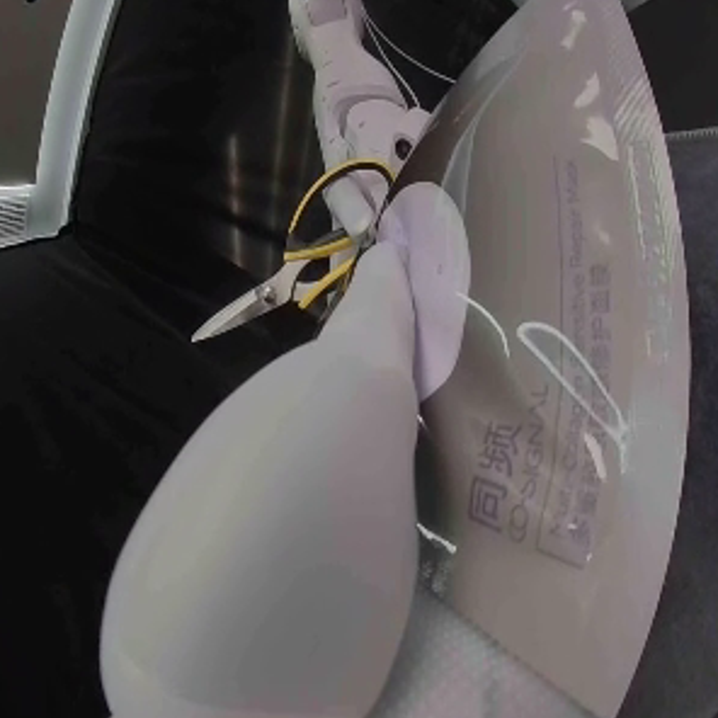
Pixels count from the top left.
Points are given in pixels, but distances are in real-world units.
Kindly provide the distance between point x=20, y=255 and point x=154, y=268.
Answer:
About 0.653m
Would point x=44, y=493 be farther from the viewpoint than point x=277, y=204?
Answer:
No
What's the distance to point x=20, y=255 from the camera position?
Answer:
About 0.917m
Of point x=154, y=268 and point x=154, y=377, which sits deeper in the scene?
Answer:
Point x=154, y=268
